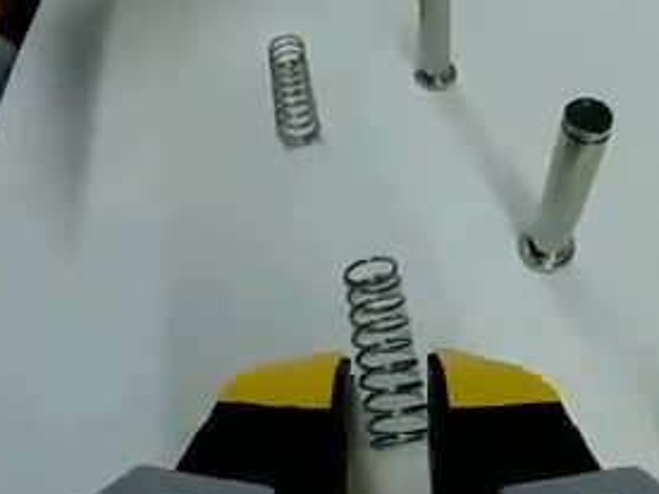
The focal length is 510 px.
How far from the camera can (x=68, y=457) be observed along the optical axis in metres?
0.130

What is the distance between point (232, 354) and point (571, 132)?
0.348 feet

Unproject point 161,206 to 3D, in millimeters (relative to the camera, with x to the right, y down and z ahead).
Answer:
(-61, -13, 176)

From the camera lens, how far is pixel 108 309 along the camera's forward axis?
156mm

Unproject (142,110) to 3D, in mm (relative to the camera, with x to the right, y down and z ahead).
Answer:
(-83, -57, 207)

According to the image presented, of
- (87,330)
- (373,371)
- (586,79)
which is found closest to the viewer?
(373,371)

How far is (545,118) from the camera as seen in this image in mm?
168

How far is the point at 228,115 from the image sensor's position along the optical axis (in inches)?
7.68

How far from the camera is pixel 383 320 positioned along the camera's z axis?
0.456 feet

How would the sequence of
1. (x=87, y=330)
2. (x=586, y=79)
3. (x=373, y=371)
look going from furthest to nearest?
(x=586, y=79), (x=87, y=330), (x=373, y=371)

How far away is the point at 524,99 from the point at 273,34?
12.0cm

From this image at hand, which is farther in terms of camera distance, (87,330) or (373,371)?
(87,330)

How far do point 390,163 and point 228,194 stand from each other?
0.057 meters

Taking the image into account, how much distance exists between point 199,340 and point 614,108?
0.167 meters

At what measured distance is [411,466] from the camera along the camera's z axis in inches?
4.64

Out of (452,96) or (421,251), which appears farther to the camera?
(452,96)

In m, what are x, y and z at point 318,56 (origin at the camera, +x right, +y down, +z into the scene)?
(-0.005, -0.082, 0.207)

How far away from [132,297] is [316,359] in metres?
0.076

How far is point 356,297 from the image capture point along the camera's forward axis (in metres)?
0.145

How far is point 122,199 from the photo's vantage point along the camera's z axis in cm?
18.1

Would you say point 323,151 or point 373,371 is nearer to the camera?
point 373,371

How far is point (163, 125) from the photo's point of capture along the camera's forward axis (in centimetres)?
19.9
